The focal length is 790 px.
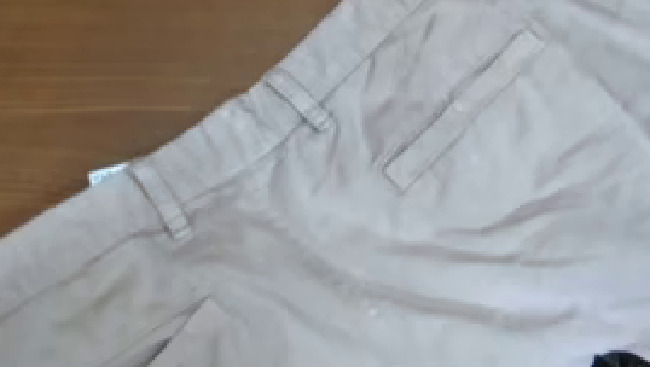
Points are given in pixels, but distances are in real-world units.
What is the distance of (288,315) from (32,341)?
0.151 metres

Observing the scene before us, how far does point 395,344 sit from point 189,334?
0.394 ft

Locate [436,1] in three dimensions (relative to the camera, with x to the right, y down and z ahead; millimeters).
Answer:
(72, -122, 527)

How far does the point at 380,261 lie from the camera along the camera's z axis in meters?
0.488

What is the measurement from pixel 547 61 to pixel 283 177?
0.188 m

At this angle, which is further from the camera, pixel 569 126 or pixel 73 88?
pixel 569 126

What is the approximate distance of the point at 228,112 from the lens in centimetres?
49.4

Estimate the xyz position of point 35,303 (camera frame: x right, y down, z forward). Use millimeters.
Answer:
(-173, 72, 456)

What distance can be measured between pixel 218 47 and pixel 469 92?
16.4 centimetres

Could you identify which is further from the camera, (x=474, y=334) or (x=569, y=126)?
(x=569, y=126)

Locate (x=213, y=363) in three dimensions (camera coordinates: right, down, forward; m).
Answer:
(-0.066, 0.104, 0.463)

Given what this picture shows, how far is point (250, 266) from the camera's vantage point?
0.477 m

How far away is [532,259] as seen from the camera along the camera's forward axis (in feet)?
1.640

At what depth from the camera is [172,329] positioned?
46.4 centimetres

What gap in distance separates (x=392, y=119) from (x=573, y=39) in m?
0.133

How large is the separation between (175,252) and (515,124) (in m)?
0.228

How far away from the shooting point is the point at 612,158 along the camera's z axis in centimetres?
51.9

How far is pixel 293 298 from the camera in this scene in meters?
0.477

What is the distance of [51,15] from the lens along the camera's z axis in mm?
494

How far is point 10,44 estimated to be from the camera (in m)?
0.486
